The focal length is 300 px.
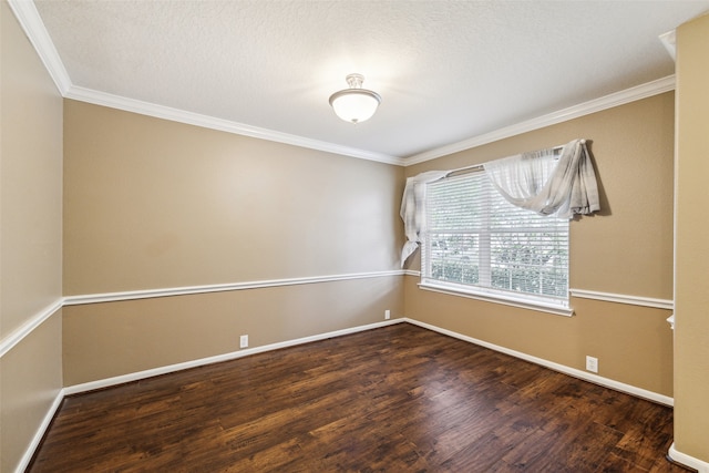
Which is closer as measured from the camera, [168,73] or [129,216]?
[168,73]

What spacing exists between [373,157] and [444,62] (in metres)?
2.32

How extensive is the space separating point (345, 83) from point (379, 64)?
0.37 meters

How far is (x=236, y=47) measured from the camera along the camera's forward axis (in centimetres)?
198

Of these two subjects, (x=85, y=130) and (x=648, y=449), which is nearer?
(x=648, y=449)

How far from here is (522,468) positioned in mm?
1749

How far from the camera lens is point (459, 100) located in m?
2.73

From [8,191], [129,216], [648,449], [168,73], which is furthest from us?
[129,216]

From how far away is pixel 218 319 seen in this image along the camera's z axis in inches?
126

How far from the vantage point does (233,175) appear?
330cm

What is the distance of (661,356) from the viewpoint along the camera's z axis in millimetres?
2367

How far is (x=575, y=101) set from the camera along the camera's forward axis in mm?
2744

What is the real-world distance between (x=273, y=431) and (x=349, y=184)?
3020 mm

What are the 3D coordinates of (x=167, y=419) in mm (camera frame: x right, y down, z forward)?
(-1374, 1345, 2211)

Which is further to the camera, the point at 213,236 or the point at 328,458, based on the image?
the point at 213,236

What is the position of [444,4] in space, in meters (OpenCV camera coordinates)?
(0.49, -1.25, 1.63)

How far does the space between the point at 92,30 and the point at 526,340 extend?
174 inches

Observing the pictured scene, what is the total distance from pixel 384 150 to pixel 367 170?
1.24ft

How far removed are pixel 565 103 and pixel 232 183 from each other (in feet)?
11.2

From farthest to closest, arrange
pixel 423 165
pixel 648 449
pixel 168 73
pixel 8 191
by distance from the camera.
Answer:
pixel 423 165 → pixel 168 73 → pixel 648 449 → pixel 8 191

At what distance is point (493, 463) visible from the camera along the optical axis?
178 cm

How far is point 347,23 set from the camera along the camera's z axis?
1.76 m

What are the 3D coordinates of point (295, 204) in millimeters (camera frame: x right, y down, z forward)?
(-737, -399, 3734)
